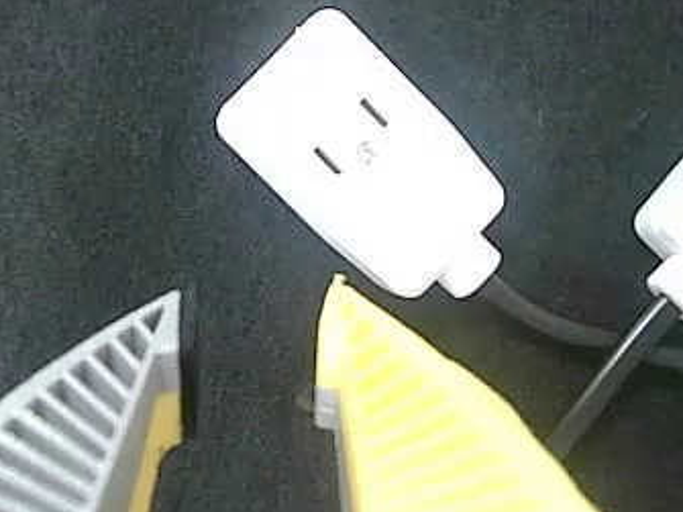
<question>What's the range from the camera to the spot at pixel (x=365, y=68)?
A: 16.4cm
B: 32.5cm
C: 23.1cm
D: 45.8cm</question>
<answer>A</answer>
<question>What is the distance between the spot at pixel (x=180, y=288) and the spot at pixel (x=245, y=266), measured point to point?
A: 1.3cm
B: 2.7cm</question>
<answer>A</answer>
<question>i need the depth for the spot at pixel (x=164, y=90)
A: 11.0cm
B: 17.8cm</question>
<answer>B</answer>
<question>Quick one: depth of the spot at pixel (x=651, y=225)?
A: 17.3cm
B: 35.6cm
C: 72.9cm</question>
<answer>A</answer>
